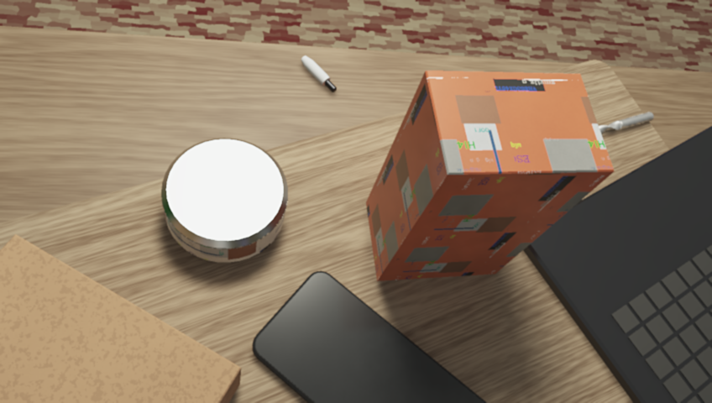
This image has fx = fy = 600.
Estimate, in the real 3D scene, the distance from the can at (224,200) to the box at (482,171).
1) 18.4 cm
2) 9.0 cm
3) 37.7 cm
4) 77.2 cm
1
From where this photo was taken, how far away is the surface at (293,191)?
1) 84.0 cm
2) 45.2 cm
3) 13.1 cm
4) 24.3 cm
2
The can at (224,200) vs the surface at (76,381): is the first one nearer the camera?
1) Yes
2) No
2
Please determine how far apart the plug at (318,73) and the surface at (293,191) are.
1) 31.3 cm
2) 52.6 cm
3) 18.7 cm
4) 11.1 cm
4
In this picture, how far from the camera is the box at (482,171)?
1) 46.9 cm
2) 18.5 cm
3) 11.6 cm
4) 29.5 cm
4
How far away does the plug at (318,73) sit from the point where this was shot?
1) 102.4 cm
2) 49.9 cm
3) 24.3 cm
2
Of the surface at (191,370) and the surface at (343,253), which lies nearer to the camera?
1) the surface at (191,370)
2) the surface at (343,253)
1
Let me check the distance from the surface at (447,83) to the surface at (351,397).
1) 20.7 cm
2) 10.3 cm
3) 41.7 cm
1
